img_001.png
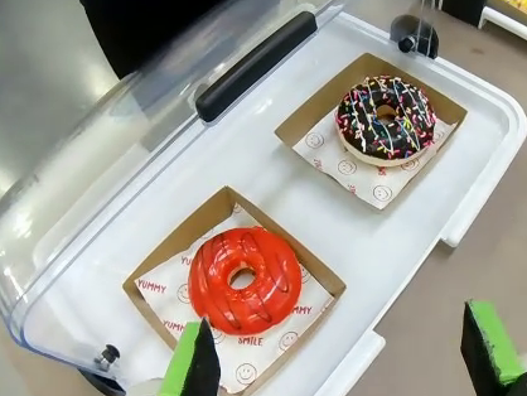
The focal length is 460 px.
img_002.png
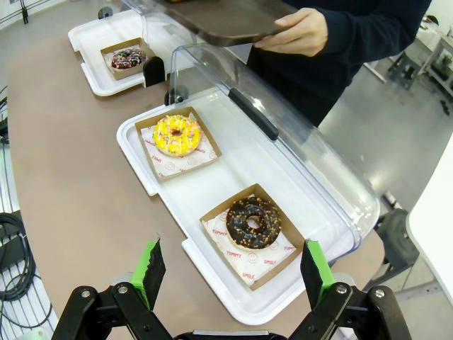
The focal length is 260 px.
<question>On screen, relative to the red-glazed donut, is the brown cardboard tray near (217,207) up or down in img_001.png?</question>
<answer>up</answer>
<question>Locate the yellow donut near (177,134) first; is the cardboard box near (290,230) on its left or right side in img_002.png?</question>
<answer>right</answer>
